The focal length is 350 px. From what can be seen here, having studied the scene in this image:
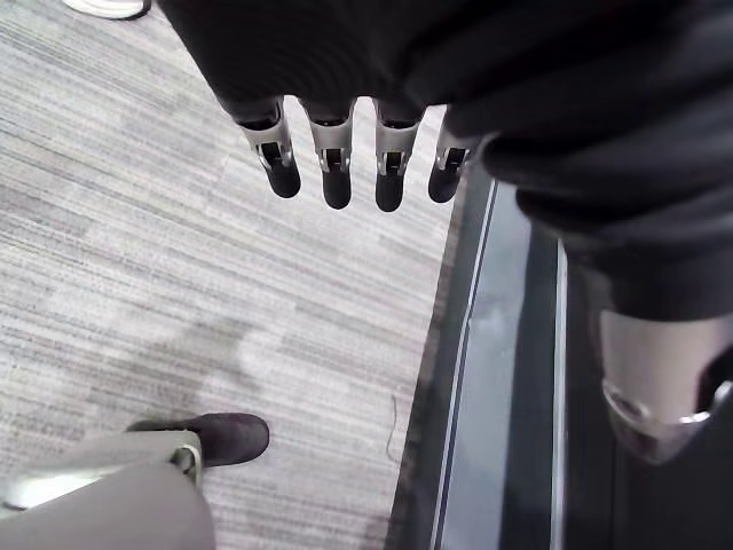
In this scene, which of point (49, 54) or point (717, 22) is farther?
point (49, 54)

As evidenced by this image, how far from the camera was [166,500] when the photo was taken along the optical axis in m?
0.260

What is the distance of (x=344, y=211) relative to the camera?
0.693 metres

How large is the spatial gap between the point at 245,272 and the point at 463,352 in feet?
1.244

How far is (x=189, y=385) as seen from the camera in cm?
51.2

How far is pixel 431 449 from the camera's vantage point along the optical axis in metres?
0.549

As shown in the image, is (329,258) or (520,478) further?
(329,258)

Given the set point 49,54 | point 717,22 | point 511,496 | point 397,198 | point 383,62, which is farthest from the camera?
point 49,54

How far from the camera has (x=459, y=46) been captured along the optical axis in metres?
0.056

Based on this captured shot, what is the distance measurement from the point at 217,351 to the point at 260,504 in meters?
0.232

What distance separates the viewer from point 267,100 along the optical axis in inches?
3.52

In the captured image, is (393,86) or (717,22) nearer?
(717,22)

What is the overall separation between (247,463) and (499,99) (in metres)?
0.582

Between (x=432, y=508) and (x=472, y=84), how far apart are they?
0.540 meters

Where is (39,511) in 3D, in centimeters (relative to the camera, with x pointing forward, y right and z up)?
(17.0, -16.7, -11.2)

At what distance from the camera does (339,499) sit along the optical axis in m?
0.549

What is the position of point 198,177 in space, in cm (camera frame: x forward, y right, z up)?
(60.1, -30.7, 18.6)

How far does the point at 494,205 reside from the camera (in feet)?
2.102

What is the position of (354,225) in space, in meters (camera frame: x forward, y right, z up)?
(0.693, -0.046, 0.120)

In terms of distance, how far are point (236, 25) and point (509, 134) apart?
0.182 ft

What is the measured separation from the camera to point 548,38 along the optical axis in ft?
0.166

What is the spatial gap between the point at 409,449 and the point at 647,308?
60.6cm

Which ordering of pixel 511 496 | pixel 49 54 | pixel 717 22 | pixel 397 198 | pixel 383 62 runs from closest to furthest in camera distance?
pixel 717 22, pixel 383 62, pixel 397 198, pixel 511 496, pixel 49 54
